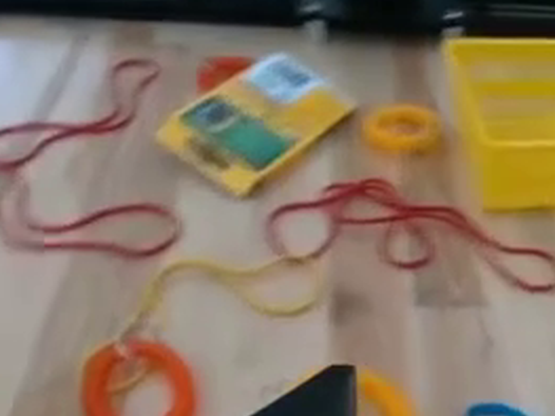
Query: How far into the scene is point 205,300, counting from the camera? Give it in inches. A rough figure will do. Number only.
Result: 14
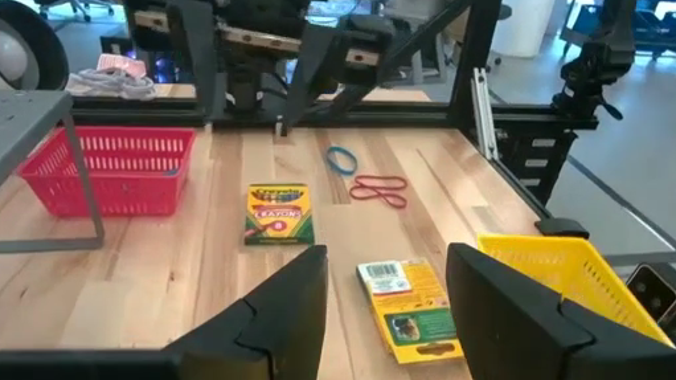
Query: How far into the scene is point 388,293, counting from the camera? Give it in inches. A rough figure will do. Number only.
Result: 15
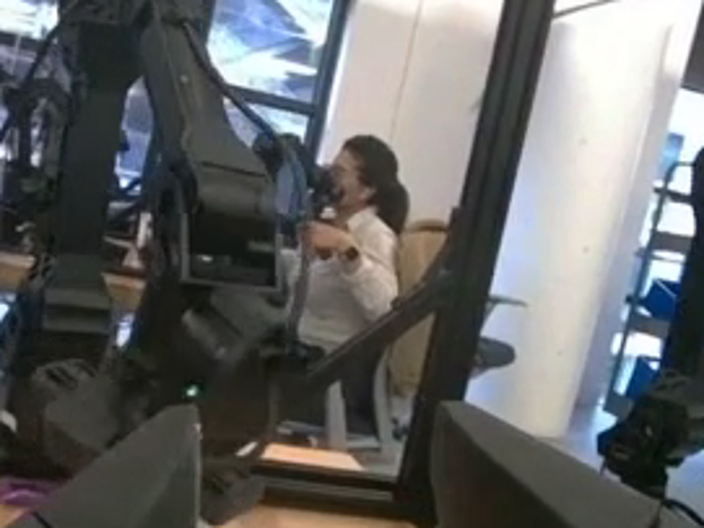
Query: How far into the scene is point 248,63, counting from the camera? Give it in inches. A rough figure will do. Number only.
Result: 167
